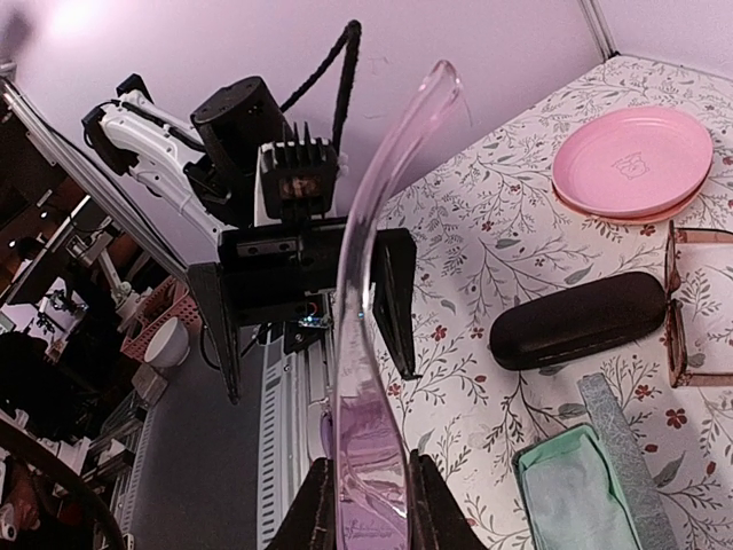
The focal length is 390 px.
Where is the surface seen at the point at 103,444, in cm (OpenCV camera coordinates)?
(-61.9, 40.1, 70.9)

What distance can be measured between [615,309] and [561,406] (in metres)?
0.088

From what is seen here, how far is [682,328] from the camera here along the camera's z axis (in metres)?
0.209

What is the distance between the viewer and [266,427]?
1.533 feet

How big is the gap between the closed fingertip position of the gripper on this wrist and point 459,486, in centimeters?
23.5

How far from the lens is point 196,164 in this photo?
331 mm

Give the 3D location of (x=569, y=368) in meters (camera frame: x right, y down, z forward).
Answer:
(0.170, 0.081, 0.293)

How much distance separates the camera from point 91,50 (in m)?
0.512

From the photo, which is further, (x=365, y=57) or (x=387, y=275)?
(x=365, y=57)

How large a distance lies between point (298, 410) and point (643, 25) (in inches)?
33.65

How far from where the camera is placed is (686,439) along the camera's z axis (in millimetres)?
192

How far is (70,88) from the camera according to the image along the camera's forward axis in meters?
0.538

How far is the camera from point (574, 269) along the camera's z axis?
0.357m

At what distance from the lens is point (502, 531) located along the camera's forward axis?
0.234 metres

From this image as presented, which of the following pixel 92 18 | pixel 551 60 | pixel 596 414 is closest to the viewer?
pixel 596 414

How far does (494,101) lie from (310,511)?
78.1 centimetres

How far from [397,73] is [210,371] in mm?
642

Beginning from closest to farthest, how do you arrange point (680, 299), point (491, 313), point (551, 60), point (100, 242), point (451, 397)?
point (680, 299) < point (451, 397) < point (491, 313) < point (551, 60) < point (100, 242)

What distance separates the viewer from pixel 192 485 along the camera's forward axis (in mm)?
467

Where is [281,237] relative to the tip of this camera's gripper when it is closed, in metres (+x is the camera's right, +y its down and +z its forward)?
(-0.054, -0.074, 0.140)

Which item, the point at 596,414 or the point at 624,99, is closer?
the point at 596,414

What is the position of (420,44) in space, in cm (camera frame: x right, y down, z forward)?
(9.5, -41.2, 62.0)

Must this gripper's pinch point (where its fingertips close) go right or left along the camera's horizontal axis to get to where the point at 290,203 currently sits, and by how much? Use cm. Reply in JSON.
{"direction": "left", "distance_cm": 4.0}

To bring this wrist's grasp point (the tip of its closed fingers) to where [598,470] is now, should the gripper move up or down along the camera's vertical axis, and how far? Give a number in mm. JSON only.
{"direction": "down", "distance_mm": 79}

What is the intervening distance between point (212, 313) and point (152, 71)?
611 mm

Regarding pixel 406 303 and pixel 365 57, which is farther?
pixel 365 57

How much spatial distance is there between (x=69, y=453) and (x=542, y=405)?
1050 millimetres
